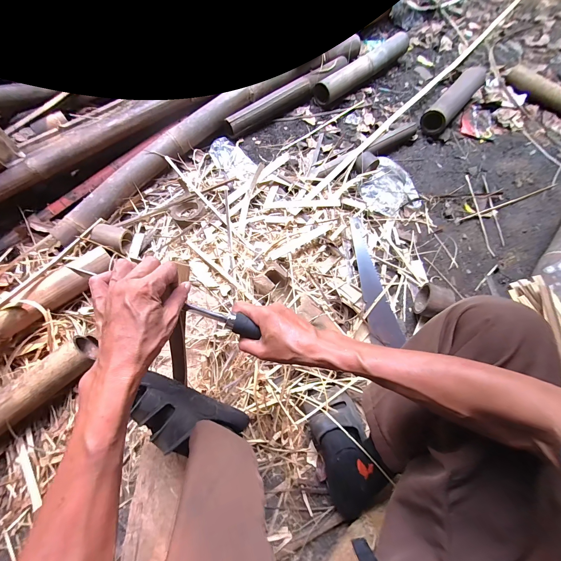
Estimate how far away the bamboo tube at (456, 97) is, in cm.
96.1
